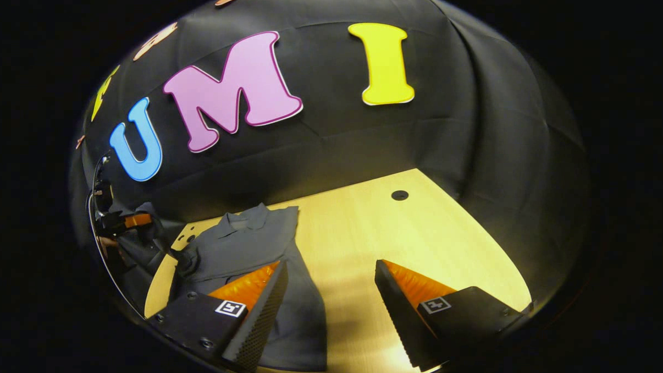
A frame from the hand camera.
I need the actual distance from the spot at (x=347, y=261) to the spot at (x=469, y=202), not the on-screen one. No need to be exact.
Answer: 0.57m
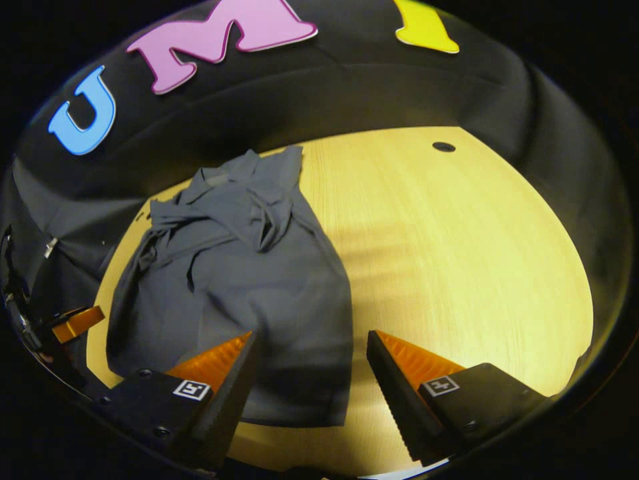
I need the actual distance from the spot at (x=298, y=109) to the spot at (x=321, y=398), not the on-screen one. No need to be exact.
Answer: 0.57m
